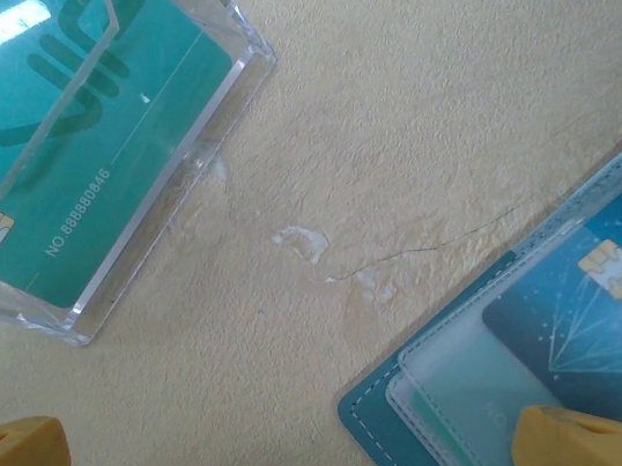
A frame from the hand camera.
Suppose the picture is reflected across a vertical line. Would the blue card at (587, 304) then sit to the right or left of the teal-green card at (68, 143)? Left.
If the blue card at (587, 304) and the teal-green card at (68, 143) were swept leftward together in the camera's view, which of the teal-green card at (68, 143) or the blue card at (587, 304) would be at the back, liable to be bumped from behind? The blue card.
